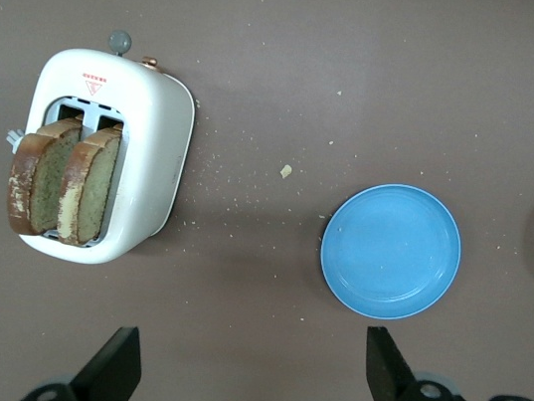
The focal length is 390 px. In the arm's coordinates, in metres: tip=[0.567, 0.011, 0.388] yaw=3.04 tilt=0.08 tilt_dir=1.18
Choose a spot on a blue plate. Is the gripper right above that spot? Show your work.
Blue plate: pixel (391, 244)
Spot straight below the gripper: (278, 188)
Offset right in the image ≈ 0.163 m
Offset up in the image ≈ -0.084 m
Image right, in the arm's axes = (cos(yaw), sin(yaw)) = (cos(3.04), sin(3.04)) = (-0.995, 0.101)
Image up, in the arm's axes = (-sin(yaw), cos(yaw)) = (-0.101, -0.995)
Move = offset right × image right + offset up × image up = 0.163 × (-0.995, 0.101) + (-0.084) × (-0.101, -0.995) = (-0.154, 0.100) m
New position = tip + move = (0.567, 0.011) + (-0.154, 0.100) = (0.413, 0.111) m
Distance to move = √((-0.154)² + 0.100²) = 0.184 m
Lined up (within 0.02 m)? 0.184 ≥ 0.02, so no
